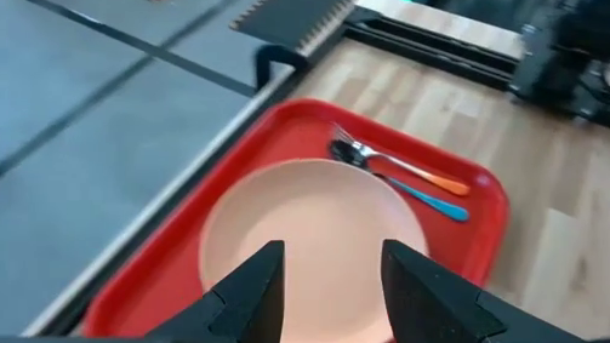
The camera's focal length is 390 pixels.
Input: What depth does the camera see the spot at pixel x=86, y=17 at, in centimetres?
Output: approximately 238.2 cm
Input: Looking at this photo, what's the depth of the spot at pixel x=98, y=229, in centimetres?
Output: approximately 146.5 cm
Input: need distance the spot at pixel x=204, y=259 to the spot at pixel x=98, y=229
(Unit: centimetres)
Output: approximately 124.4 cm
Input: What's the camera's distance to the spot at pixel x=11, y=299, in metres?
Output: approximately 1.293 m
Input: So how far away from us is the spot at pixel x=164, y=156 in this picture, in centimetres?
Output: approximately 169.2 cm
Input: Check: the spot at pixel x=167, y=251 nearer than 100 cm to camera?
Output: yes
